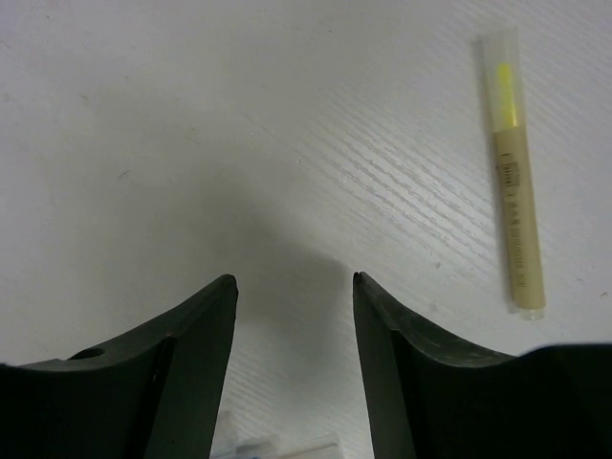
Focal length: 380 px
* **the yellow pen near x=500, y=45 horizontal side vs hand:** Right
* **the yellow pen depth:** 15.4 cm
